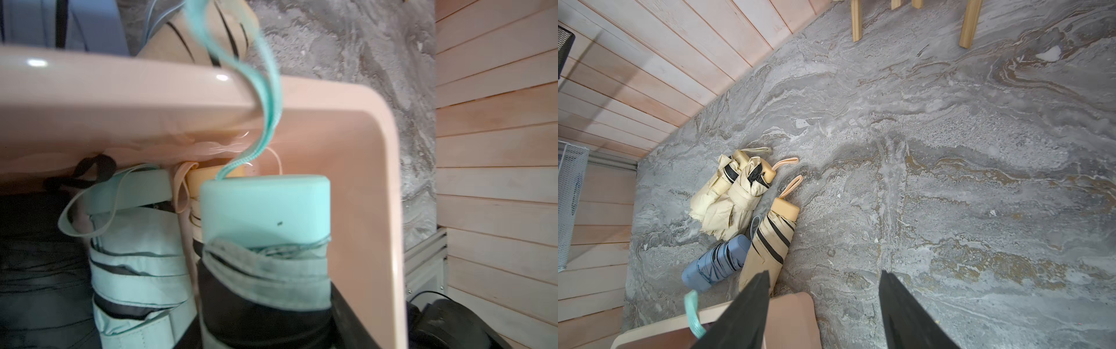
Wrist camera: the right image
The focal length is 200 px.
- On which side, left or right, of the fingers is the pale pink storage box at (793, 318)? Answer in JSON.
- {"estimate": "left"}
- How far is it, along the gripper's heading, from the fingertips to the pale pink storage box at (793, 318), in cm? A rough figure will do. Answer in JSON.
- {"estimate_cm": 9}
